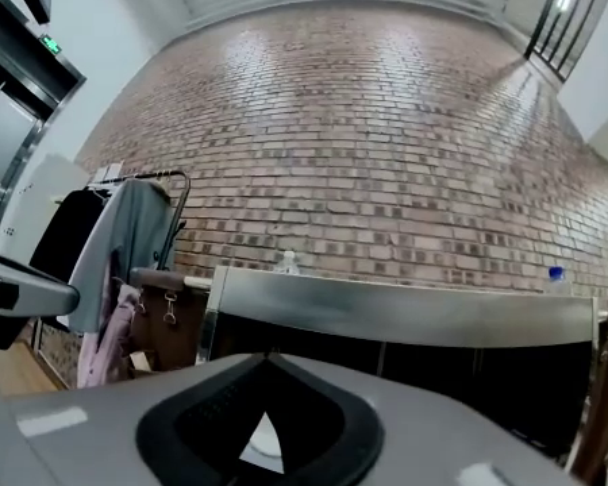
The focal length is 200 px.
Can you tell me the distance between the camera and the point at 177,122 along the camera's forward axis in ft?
4.076

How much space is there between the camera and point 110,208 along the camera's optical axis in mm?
449

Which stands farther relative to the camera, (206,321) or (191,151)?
(191,151)

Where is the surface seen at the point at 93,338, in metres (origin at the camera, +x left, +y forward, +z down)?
(0.622, 0.383, 0.292)

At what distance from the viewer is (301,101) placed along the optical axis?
1.122 m

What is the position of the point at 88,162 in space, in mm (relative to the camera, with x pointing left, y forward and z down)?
(2224, 1359, -895)

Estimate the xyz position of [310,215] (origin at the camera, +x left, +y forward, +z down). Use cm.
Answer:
(-2.7, 85.7, -11.6)

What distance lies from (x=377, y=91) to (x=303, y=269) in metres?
1.189

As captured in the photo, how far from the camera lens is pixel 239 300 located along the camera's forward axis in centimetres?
30.0

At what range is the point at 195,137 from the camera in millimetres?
1140

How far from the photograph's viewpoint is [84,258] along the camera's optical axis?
1.246 feet

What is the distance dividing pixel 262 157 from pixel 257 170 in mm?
88

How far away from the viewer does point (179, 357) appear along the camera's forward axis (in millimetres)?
314

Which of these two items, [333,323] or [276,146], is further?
[276,146]

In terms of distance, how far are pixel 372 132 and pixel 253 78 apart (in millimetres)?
1055

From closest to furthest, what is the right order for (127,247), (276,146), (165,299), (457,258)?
(165,299)
(127,247)
(457,258)
(276,146)

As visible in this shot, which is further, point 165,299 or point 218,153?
point 218,153

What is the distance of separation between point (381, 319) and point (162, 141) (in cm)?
169.5

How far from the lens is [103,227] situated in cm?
42.4

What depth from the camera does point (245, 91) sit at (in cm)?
124.6

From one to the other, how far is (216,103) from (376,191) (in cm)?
128.8

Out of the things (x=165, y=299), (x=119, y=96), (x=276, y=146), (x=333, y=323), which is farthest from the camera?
(x=119, y=96)

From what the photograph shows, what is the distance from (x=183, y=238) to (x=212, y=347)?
787 mm
